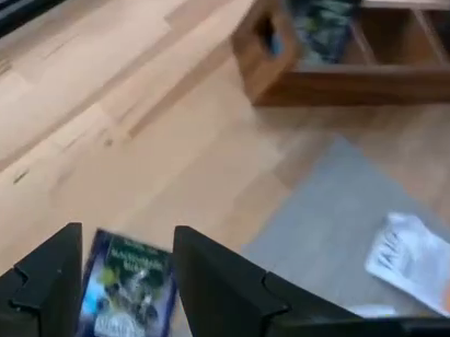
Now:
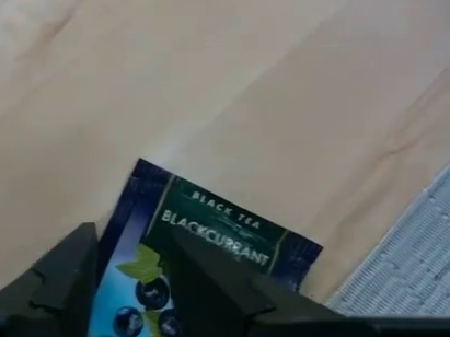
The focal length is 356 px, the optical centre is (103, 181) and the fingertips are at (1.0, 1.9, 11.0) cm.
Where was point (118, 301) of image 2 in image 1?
[96, 296]
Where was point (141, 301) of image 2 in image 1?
[108, 294]
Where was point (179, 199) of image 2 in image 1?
[118, 244]
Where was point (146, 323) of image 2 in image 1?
[111, 304]
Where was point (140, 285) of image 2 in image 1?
[106, 287]
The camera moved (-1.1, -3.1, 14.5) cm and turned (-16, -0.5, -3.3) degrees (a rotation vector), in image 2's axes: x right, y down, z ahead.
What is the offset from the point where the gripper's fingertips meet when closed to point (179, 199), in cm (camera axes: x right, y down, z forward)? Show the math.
In image 1: (118, 244)
Lens distortion: small
Corrected for the turn = (118, 244) rotated by (16, 0.5, 3.3) degrees = (120, 145)
Disparity in x = 120 - 179 = -59 px
Pixels from centre = 120 - 103 = 17 px
Depth = (focal length · move right - pixels from centre · move ahead) / disparity = (356 · (-1.1) - 17 · 14.5) / (-59) = (-391.6 - 246.5) / (-59) = -638.1 / (-59) = 10.8 cm
Right of the camera = (x - centre x) · depth / focal length = (179 - 103) · 10.8 / 356 = 2.3 cm
Down from the camera = (y - centre y) · depth / focal length = (199 - 181) · 10.8 / 356 = 0.5 cm
Offset = (right, down, depth) - fingertips = (2.3, 0.5, 10.8) - (1.0, 1.9, 11.0) = (1.3, -1.4, -0.2) cm
If I closed now, would that point be between the fingertips? maybe
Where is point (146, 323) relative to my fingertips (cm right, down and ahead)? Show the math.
In image 1: (111, 304)
Lens distortion: small
Corrected for the turn = (111, 304) rotated by (16, 0.5, 3.3) degrees = (110, 200)
Disparity in y = 200 - 323 = -123 px
Pixels from centre = 200 - 181 = 19 px
Depth = (focal length · move down - pixels from centre · move ahead) / disparity = (356 · (-3.1) - 19 · 14.5) / (-123) = (-1103.6 - 275.5) / (-123) = -1379.1 / (-123) = 11.2 cm
Right of the camera = (x - centre x) · depth / focal length = (146 - 103) · 11.2 / 356 = 1.4 cm
Down from the camera = (y - centre y) · depth / focal length = (323 - 181) · 11.2 / 356 = 4.5 cm
Offset = (right, down, depth) - fingertips = (1.4, 4.5, 11.2) - (1.0, 1.9, 11.0) = (0.4, 2.6, 0.2) cm
If I closed now, would that point be between the fingertips? no
